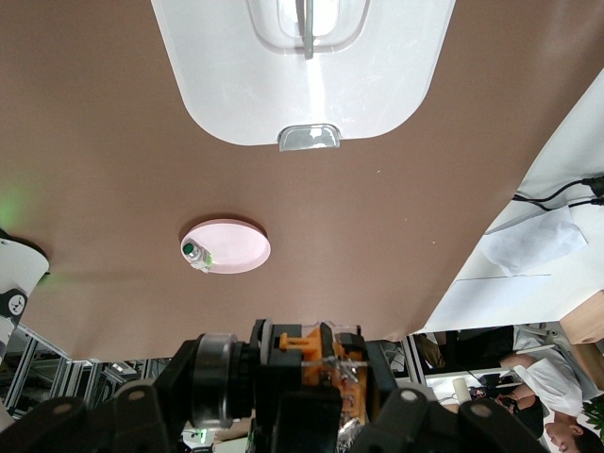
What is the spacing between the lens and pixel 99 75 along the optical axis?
46.0 centimetres

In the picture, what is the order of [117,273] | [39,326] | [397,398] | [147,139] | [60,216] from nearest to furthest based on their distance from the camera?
[397,398], [147,139], [60,216], [117,273], [39,326]

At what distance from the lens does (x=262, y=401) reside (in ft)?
0.423

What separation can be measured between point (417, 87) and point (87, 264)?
0.758m

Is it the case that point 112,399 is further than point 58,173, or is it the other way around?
point 58,173

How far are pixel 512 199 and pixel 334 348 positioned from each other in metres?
0.755

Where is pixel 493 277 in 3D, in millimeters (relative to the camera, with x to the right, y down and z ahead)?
(537, 135, 1039)

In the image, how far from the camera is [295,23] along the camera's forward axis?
11.54 inches

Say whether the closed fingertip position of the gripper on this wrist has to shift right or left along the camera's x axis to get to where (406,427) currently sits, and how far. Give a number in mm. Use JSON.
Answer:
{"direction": "right", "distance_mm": 37}

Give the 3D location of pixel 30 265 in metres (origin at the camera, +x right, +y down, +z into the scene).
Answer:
(-0.539, 0.069, 0.713)

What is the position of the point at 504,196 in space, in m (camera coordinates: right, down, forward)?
(0.405, -0.069, 0.739)

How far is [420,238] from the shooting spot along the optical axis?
83.2 centimetres

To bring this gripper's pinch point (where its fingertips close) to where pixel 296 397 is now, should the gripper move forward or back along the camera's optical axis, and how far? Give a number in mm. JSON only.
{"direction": "back", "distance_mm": 38}

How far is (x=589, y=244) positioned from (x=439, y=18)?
920mm

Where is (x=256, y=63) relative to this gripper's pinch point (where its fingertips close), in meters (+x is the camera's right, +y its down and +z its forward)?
(-0.032, -0.207, 0.151)

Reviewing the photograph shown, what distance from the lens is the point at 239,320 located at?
1087mm

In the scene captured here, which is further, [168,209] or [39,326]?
[39,326]

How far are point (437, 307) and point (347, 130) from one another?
94.4 centimetres

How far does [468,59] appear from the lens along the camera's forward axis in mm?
493

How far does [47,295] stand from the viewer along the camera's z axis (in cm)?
87.6

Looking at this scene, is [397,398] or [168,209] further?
[168,209]

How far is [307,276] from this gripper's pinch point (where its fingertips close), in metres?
0.755

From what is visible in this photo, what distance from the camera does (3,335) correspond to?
0.640 metres

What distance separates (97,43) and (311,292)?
0.732 meters

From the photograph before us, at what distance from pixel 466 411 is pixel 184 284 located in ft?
2.836

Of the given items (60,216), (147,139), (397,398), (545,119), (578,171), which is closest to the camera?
(397,398)

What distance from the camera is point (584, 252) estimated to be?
0.970m
